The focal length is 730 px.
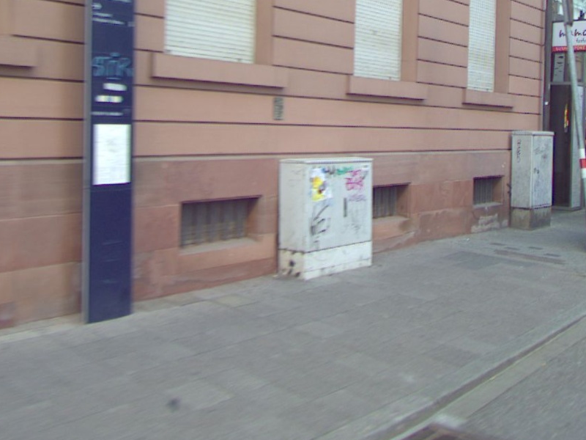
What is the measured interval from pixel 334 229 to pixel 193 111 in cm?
190

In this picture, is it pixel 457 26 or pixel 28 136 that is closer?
pixel 28 136

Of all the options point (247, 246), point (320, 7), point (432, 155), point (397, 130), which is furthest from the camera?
point (432, 155)

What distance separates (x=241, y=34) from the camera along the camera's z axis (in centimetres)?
674

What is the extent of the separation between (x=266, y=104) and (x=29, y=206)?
263 cm

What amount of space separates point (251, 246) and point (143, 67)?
1943 millimetres

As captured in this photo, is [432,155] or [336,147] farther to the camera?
[432,155]

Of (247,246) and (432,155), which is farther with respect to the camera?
(432,155)

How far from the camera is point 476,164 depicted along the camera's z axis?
10.1m

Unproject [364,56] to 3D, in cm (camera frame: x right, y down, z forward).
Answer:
(82, -181, 834)

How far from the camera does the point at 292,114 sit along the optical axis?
7.06m

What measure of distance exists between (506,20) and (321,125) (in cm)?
488

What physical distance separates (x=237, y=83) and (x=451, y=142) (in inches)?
163

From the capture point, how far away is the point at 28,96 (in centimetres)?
485

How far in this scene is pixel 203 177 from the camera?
6.17m

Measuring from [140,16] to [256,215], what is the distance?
7.16 ft

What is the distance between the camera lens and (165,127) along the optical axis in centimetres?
583

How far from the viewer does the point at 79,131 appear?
5199 millimetres

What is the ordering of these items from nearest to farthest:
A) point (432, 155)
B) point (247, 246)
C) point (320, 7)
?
point (247, 246) < point (320, 7) < point (432, 155)

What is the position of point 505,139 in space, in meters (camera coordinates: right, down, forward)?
(3.12, -1.15, 10.94)

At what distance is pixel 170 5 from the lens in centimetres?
603

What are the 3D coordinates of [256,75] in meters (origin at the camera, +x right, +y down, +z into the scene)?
(-0.33, -1.27, 6.55)

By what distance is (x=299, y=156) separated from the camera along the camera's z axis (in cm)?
679
